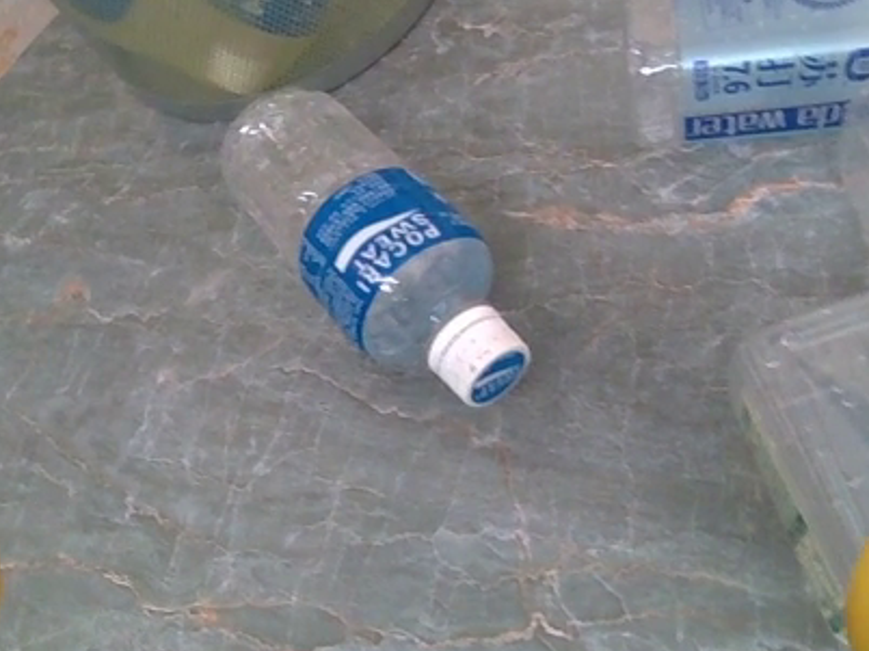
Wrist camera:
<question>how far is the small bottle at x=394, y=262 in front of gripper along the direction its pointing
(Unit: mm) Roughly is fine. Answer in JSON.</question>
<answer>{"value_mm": 198}</answer>
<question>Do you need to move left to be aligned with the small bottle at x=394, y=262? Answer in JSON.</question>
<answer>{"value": true}</answer>
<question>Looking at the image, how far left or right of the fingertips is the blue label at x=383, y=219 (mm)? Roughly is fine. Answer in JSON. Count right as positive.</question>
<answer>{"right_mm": -15}</answer>
